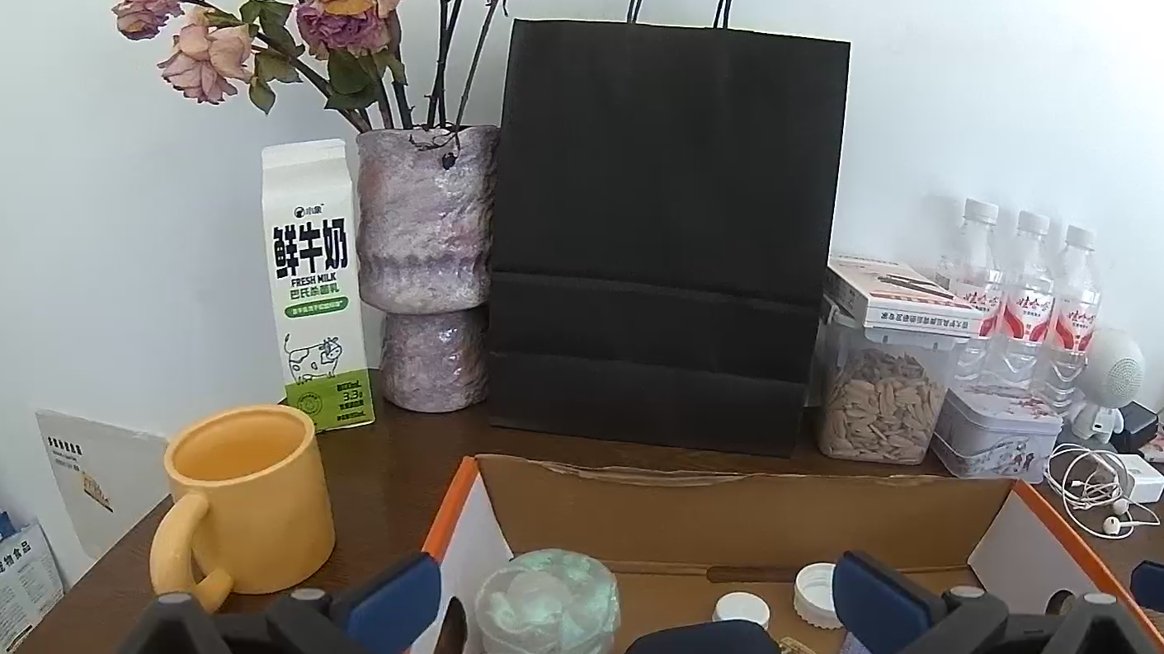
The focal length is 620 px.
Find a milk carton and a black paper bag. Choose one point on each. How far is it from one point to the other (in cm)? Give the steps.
Milk carton: pixel (316, 284), depth ≈ 42.1 cm
Black paper bag: pixel (666, 226), depth ≈ 44.2 cm
Offset in the image plane ≈ 27.1 cm
Depth offset = 44.2 − 42.1 = 2.1 cm
Straight-line distance = √(offset in the image plane² + depth offset²) = √(27.1² + 2.1²) = 27.2 cm
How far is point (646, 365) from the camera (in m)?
0.482
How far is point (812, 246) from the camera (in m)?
0.430
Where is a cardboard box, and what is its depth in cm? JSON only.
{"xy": [741, 490], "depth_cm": 32.7}
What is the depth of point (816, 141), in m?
0.399
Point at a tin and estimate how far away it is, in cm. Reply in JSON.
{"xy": [1001, 432], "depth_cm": 45.1}
